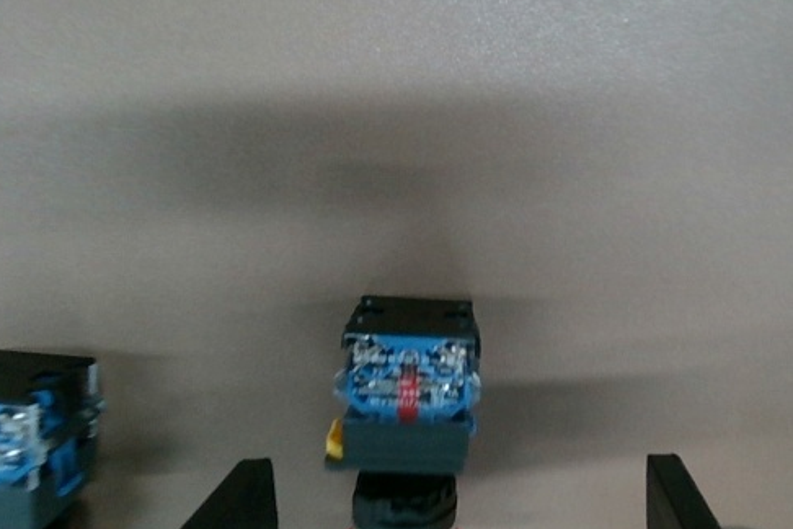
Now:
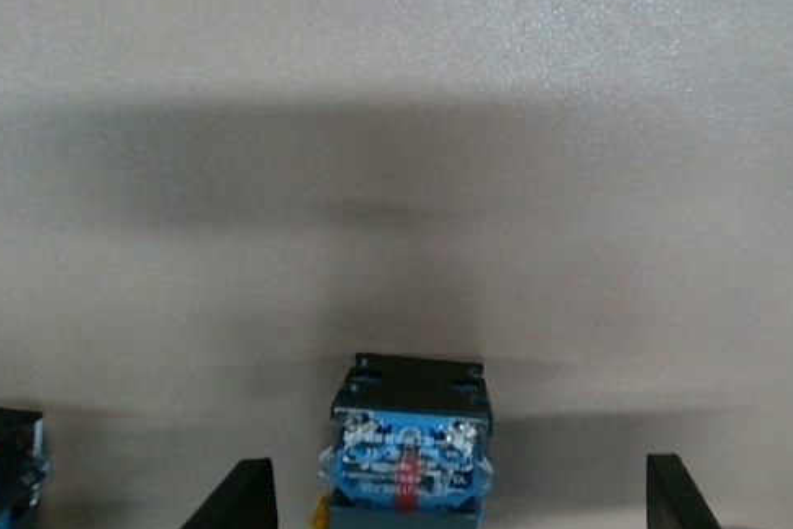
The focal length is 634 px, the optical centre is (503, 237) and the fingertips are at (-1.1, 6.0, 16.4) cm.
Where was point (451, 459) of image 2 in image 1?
[444, 375]
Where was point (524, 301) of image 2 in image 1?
[509, 247]
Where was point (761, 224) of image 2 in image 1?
[736, 187]
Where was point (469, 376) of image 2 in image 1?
[459, 310]
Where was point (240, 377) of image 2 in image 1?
[263, 321]
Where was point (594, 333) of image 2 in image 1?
[576, 276]
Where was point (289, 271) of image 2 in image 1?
[301, 227]
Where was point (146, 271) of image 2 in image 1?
[177, 232]
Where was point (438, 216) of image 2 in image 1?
[428, 172]
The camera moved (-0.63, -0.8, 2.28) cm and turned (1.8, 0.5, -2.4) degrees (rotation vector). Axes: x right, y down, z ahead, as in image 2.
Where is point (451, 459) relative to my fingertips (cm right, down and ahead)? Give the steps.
Match in image 1: (444, 375)
Lens distortion: small
Corrected for the turn = (444, 375) rotated by (-1.8, -0.5, 2.4) degrees = (432, 393)
Parallax in y = 393 - 459 = -66 px
Pixels from centre = 393 - 237 = 156 px
Depth = (focal length * move down - pixels from centre * move ahead) / parallax = (634 * (-0.8) - 156 * 2.28) / (-66) = (-507.2 - 355.68) / (-66) = -862.88 / (-66) = 13.1 cm
Right of the camera = (x - centre x) * depth / focal length = (451 - 503) * 13.1 / 634 = -1.1 cm
Down from the camera = (y - centre y) * depth / focal length = (459 - 237) * 13.1 / 634 = 4.6 cm
Offset = (right, down, depth) - fingertips = (-1.1, 4.6, 13.1) - (-1.1, 6.0, 16.4) = (0.0, -1.4, -3.3) cm
Between the fingers? maybe
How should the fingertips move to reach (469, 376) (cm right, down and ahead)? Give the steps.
Match in image 1: (459, 310)
Lens distortion: small
Corrected for the turn = (459, 310) rotated by (-1.8, -0.5, 2.4) degrees = (450, 328)
Parallax in y = 328 - 376 = -48 px
Pixels from centre = 328 - 237 = 91 px
Depth = (focal length * move down - pixels from centre * move ahead) / parallax = (634 * (-0.8) - 91 * 2.28) / (-48) = (-507.2 - 207.48) / (-48) = -714.68 / (-48) = 14.9 cm
Right of the camera = (x - centre x) * depth / focal length = (469 - 503) * 14.9 / 634 = -0.8 cm
Down from the camera = (y - centre y) * depth / focal length = (376 - 237) * 14.9 / 634 = 3.3 cm
Offset = (right, down, depth) - fingertips = (-0.8, 3.3, 14.9) - (-1.1, 6.0, 16.4) = (0.3, -2.7, -1.5) cm
Between the fingers? no
